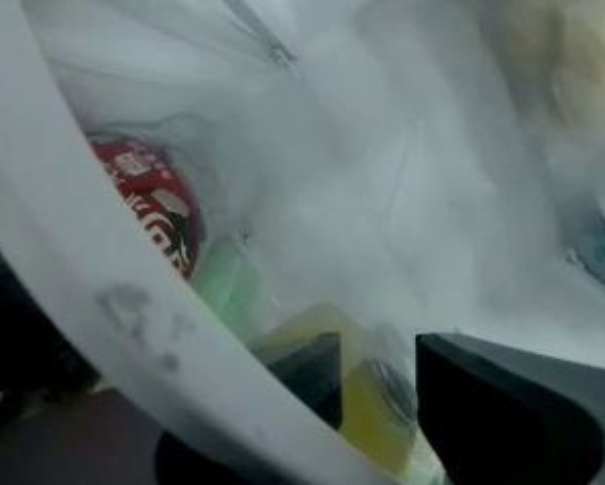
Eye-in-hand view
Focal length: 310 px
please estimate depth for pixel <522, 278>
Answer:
0.357 m
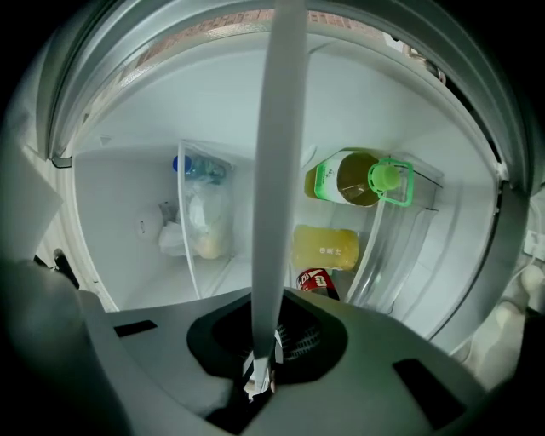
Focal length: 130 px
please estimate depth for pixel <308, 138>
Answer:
0.180 m
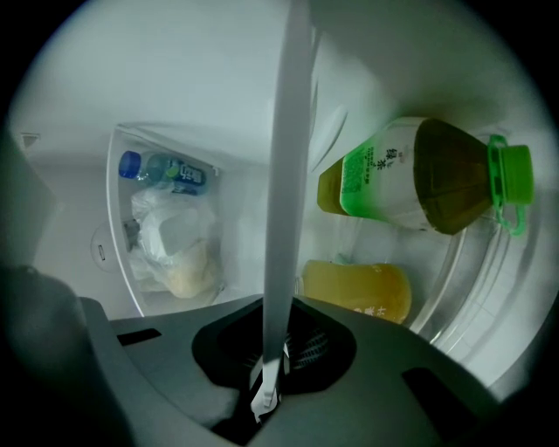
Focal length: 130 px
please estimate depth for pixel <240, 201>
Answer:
0.369 m
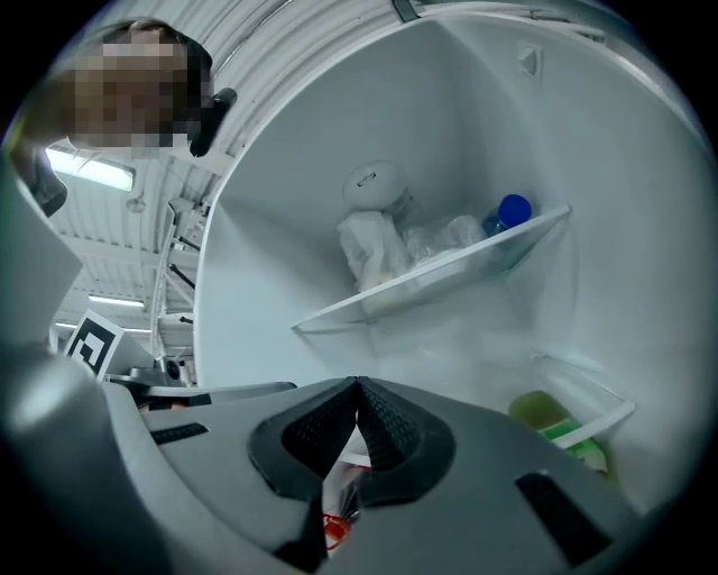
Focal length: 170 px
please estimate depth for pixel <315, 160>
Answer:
0.227 m
